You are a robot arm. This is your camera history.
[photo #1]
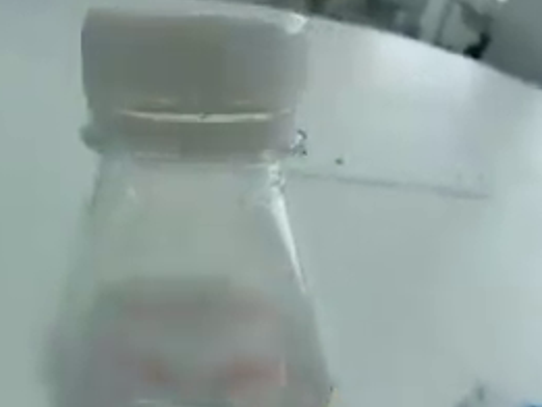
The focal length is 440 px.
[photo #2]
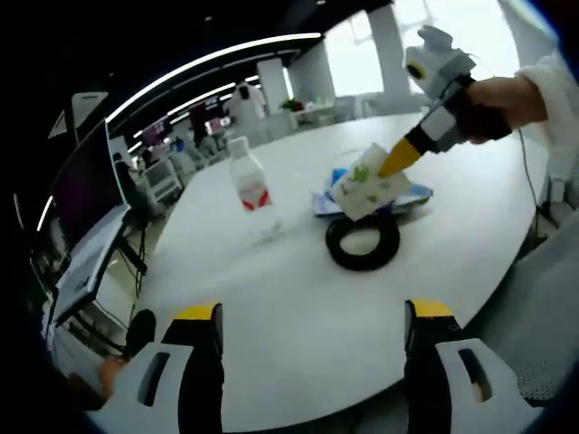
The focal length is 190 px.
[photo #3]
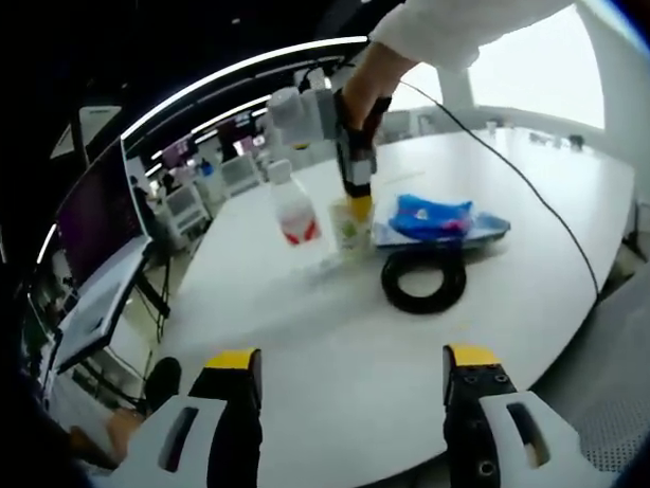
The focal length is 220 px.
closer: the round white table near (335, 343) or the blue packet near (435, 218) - The round white table
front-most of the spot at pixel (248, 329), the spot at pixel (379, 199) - The spot at pixel (248, 329)
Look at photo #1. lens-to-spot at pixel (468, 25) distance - 2.58 m
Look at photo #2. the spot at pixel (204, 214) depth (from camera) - 0.49 m
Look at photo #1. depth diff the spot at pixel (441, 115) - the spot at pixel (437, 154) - 0.12 m
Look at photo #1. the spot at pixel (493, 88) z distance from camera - 0.88 m
